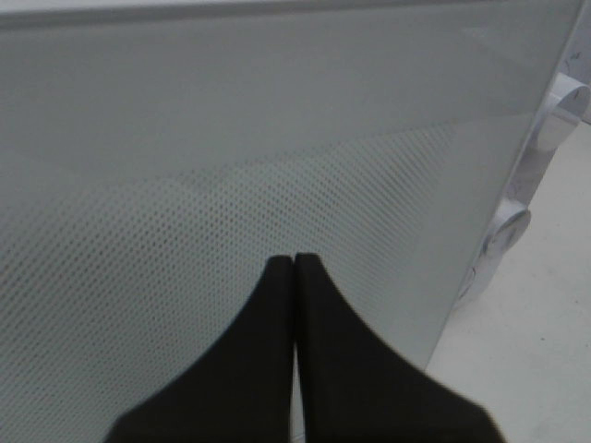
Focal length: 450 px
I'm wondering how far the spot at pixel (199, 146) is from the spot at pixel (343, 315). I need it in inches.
2.4 inches
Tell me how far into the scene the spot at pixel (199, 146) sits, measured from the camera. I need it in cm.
12.1 centimetres
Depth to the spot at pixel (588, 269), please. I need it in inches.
16.2 inches
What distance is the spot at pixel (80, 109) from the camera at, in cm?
10.4 centimetres
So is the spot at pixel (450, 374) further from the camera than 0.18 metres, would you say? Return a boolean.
true
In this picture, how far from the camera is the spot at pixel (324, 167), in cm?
14.2 centimetres
